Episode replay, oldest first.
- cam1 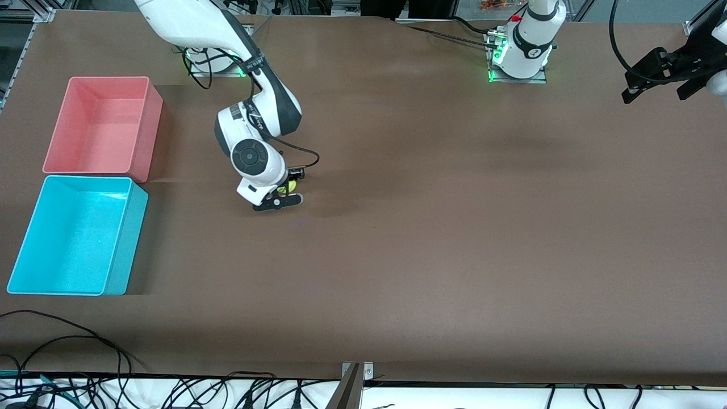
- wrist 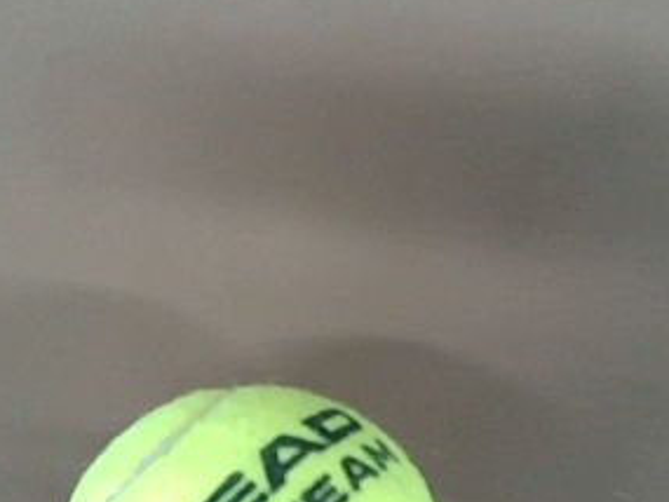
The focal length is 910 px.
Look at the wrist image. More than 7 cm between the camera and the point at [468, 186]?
yes
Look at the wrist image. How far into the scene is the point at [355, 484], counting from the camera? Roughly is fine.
approx. 13 cm
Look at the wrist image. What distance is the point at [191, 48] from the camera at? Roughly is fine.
approx. 17 cm
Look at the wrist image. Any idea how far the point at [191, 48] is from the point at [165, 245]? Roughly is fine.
approx. 4 cm
